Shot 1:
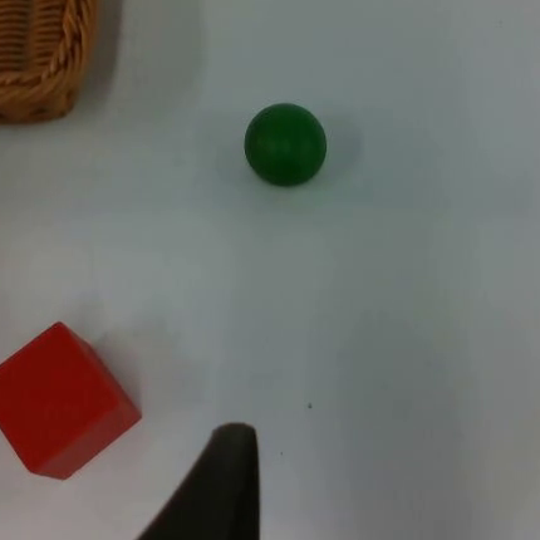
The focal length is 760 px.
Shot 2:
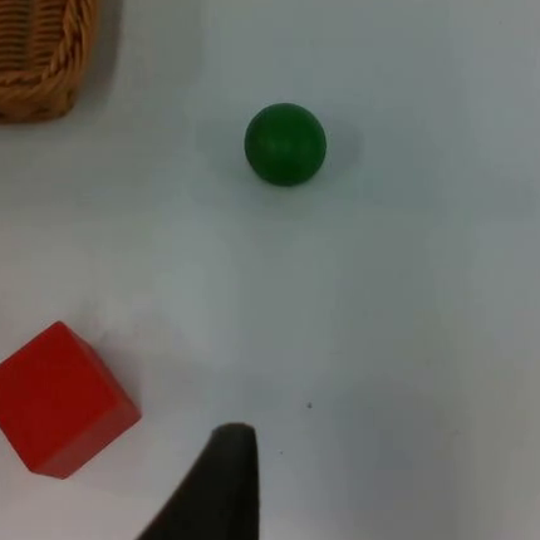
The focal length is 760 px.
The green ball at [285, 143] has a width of 44 millimetres.
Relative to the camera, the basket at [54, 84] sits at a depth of 374 millimetres.
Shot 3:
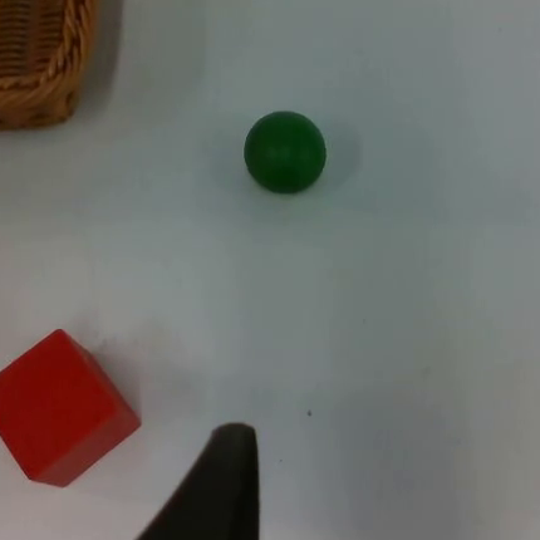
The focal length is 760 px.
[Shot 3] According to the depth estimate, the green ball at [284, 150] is 395 millimetres from the camera.
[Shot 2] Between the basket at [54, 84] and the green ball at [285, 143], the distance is 117 millimetres.
